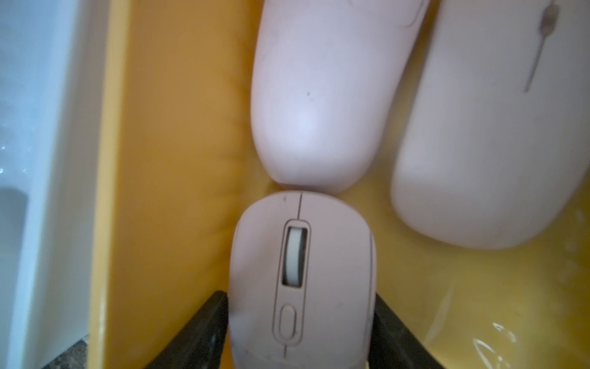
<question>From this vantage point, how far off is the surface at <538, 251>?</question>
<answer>87 millimetres</answer>
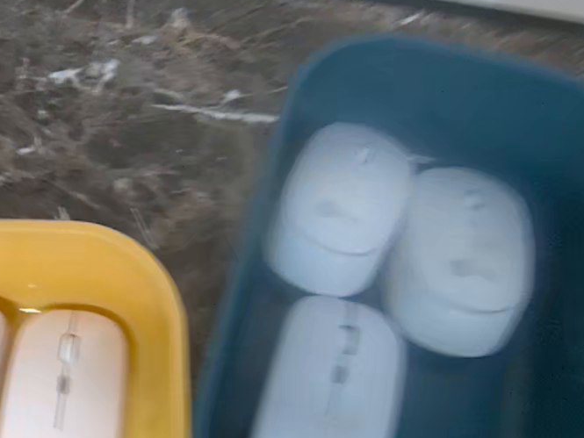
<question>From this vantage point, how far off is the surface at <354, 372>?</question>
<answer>293 millimetres</answer>
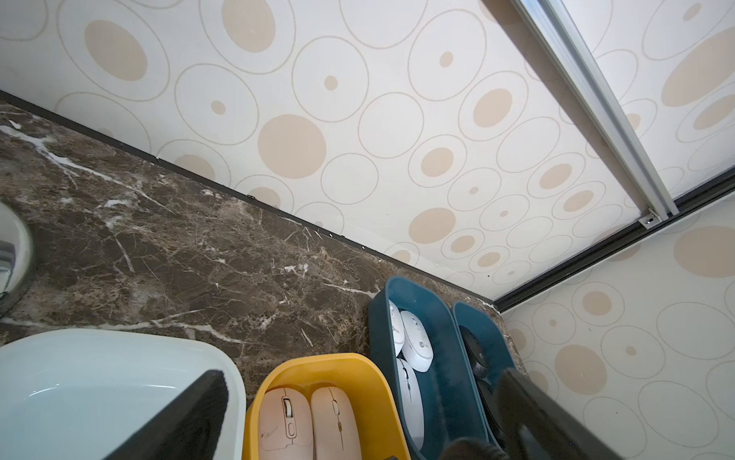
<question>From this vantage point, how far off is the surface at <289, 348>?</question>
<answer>338 millimetres</answer>
